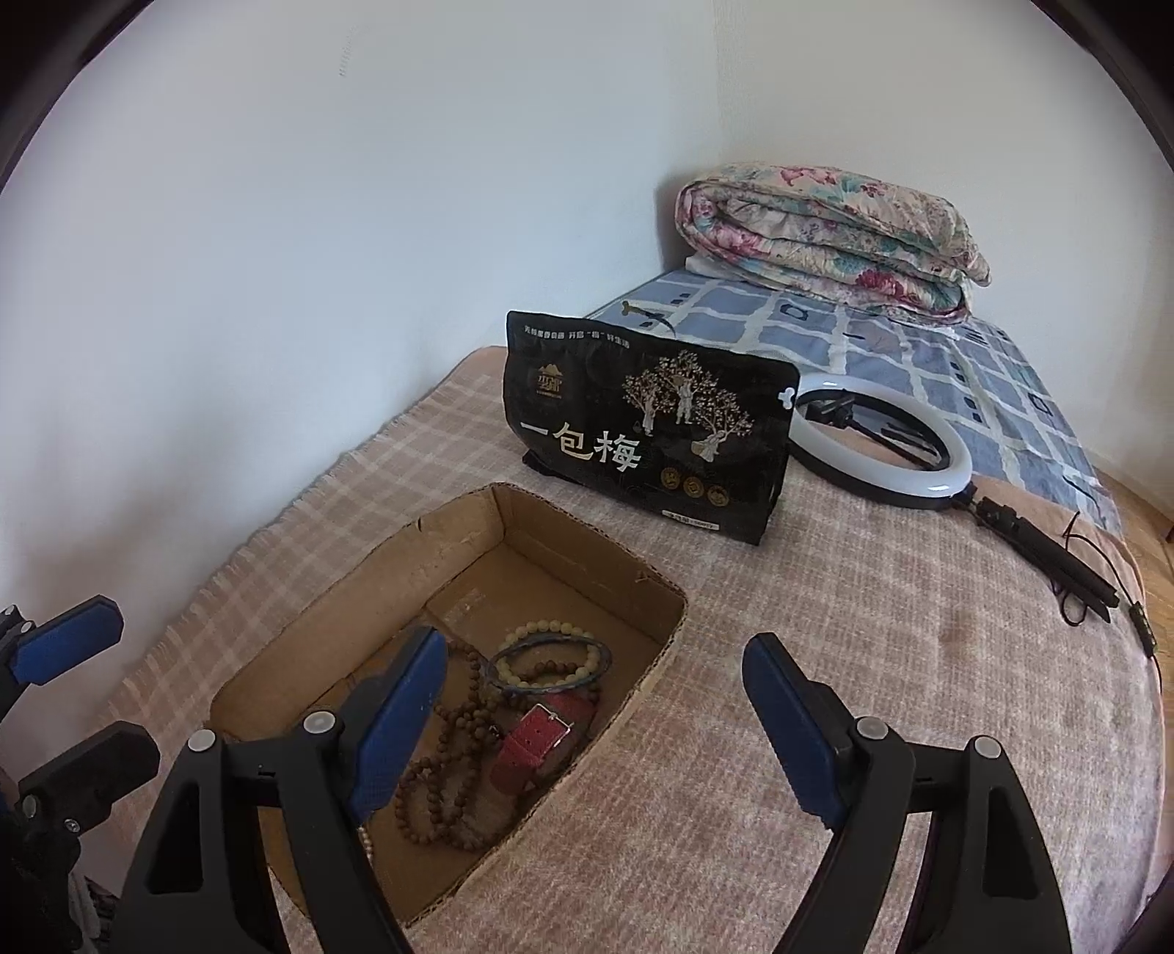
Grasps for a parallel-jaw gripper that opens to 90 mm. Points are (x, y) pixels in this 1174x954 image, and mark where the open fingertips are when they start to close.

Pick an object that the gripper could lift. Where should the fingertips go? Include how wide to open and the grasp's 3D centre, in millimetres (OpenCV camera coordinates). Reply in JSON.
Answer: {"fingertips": [[477, 788], [590, 732]], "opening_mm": 65, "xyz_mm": [-28, 126, 201]}

